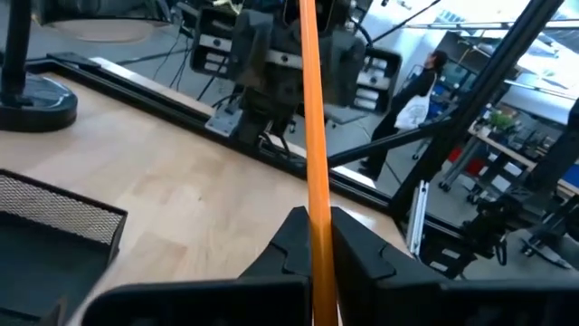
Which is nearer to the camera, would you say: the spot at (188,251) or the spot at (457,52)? The spot at (188,251)
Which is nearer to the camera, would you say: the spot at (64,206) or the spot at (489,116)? The spot at (64,206)
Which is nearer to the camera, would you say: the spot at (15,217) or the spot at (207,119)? The spot at (15,217)
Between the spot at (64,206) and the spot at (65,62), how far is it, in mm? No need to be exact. 415 millimeters
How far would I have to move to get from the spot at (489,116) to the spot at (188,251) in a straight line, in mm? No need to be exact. 4950 millimeters
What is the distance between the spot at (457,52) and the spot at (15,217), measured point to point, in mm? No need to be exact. 5256 millimeters
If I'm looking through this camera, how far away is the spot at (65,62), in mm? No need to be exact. 522 millimeters
